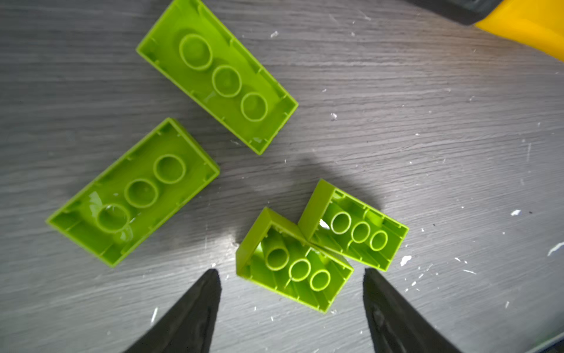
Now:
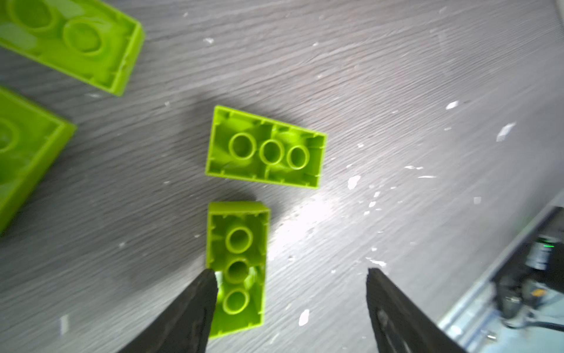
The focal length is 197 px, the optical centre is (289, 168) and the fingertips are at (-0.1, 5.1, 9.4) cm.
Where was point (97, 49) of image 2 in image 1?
[260, 117]
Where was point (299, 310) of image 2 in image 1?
out of view
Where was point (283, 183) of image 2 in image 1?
[360, 261]
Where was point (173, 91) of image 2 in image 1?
[293, 151]
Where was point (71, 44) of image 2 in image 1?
[243, 110]
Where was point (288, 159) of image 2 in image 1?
[371, 241]
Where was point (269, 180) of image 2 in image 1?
[351, 256]
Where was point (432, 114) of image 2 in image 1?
[495, 216]
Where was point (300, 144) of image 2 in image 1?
[384, 229]
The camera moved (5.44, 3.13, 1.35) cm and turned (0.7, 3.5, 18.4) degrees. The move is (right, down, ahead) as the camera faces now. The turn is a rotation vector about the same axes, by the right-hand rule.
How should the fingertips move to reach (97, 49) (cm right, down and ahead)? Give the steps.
In image 1: (260, 117)
Lens distortion: small
With the camera's turn undone = (260, 117) rotated by (-0.7, -3.5, -18.4) degrees = (233, 133)
Shift in x = 233 - 97 = 136 px
Pixels from centre = 233 - 289 = -56 px
Depth = (focal length * move right - pixels from centre * move ahead) / shift = (197 * 5.44 - (-56) * 1.35) / 136 = (1071.68 - (-75.6)) / 136 = 1147.28 / 136 = 8.4 cm
Right of the camera ~ -8.2 cm
Down from the camera ~ -4.8 cm
From the fingertips = (right, down, depth) - fingertips = (-8.2, -4.8, 8.4) - (-0.1, 5.1, 9.4) = (-8.1, -9.9, -1.0) cm
If I closed now, would that point be between the fingertips? no
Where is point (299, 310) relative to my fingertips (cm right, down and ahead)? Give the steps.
In image 1: out of view, so can't triangulate
Estimated depth ~ 15.0 cm
Right of the camera ~ 0.8 cm
Down from the camera ~ 10.1 cm
From the fingertips = (right, down, depth) - fingertips = (0.8, 10.1, 15.0) - (-0.1, 5.1, 9.4) = (0.9, 5.0, 5.6) cm
If I closed now, would that point be between the fingertips? no
